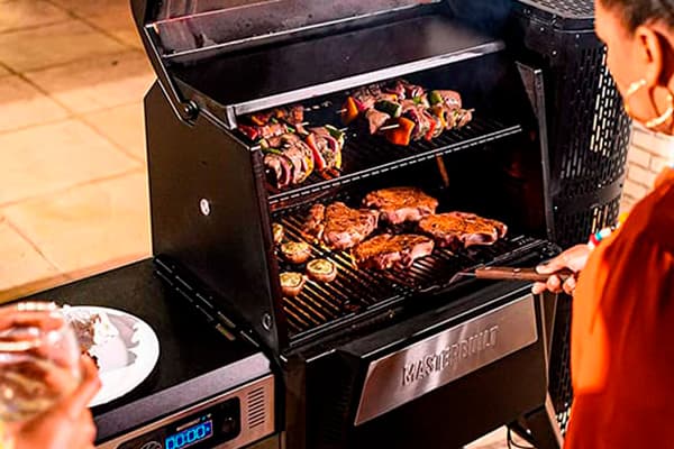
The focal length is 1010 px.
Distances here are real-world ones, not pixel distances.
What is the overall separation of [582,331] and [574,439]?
0.17m

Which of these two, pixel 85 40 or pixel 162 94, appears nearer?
pixel 162 94

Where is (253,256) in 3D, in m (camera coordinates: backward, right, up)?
(-1.96, -0.16, -0.06)

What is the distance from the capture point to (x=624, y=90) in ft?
4.67

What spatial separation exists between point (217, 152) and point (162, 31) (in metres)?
0.30

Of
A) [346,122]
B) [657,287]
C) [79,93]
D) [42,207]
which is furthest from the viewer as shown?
[79,93]

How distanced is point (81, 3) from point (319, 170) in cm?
405

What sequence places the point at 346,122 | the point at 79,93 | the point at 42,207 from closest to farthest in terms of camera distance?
1. the point at 346,122
2. the point at 42,207
3. the point at 79,93

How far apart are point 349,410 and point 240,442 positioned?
235mm

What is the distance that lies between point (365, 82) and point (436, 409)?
0.74 m

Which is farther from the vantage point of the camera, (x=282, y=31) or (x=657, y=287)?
(x=282, y=31)

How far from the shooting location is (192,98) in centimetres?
198

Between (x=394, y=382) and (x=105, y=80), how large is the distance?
3.12 metres

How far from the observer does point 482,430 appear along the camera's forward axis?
2.41 metres

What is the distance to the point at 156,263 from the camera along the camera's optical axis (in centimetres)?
233

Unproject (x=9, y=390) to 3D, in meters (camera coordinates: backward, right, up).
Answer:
(-0.97, -0.31, -0.16)

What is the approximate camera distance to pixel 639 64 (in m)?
1.36

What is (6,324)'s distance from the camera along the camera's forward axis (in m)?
1.07

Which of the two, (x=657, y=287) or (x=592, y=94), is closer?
(x=657, y=287)

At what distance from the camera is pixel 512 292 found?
221 cm

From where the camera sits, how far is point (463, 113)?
2369mm

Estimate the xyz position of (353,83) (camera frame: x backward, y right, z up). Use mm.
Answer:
(-2064, 33, 288)

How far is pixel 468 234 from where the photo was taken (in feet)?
7.77
